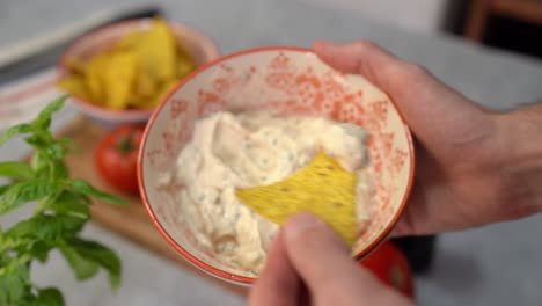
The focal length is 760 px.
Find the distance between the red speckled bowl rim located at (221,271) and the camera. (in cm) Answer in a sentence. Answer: In camera coordinates, the red speckled bowl rim located at (221,271) has a depth of 38.5 cm.
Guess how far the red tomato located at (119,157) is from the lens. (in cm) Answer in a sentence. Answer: In this image, the depth of the red tomato located at (119,157) is roughly 59.7 cm.
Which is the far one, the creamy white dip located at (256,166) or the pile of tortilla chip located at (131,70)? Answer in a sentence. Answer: Of the creamy white dip located at (256,166) and the pile of tortilla chip located at (131,70), the more distant from the viewpoint is the pile of tortilla chip.
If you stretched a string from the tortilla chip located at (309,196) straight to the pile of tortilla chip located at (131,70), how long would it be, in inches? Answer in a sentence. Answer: The vector from the tortilla chip located at (309,196) to the pile of tortilla chip located at (131,70) has a length of 10.7 in.
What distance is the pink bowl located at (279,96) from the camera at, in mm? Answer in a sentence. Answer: From the lens, the pink bowl located at (279,96) is about 486 mm away.
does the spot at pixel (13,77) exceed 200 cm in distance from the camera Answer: no
